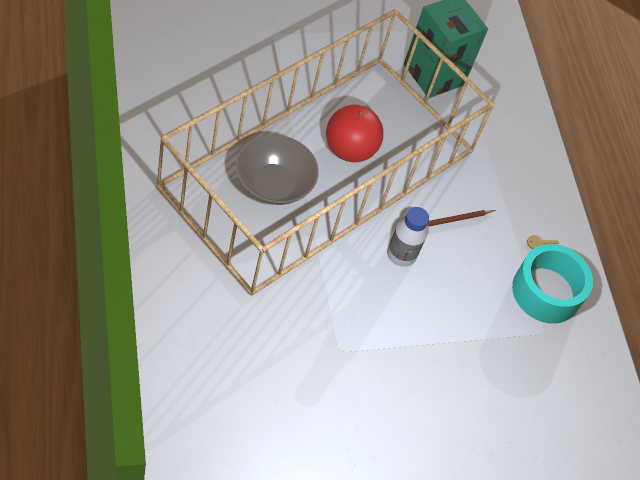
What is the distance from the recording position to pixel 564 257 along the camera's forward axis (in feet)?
5.202

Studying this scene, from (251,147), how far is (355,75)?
232 millimetres

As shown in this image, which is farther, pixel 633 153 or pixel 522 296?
pixel 633 153

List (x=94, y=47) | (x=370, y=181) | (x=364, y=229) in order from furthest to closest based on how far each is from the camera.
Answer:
(x=364, y=229)
(x=370, y=181)
(x=94, y=47)

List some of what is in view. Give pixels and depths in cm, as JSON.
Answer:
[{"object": "bottle", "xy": [409, 237], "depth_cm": 152.4}, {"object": "bowl", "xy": [277, 169], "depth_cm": 162.8}]

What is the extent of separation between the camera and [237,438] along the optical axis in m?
1.409

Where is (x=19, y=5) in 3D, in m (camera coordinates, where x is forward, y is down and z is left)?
(2.589, -0.524, 0.672)

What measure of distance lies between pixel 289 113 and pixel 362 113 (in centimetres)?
12.4

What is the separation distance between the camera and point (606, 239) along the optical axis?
8.245 feet

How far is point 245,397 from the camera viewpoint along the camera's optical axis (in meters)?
1.439

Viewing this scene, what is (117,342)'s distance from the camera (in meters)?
0.825

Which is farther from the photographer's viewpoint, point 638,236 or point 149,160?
point 638,236

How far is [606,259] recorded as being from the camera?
8.151 ft

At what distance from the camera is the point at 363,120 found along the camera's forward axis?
160.8 centimetres

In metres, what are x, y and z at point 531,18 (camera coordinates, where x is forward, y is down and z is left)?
(2.836, -0.543, -0.518)

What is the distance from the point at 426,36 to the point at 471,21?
0.226 ft

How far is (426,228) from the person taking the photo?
152.8 cm

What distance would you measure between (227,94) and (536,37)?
1.324 m
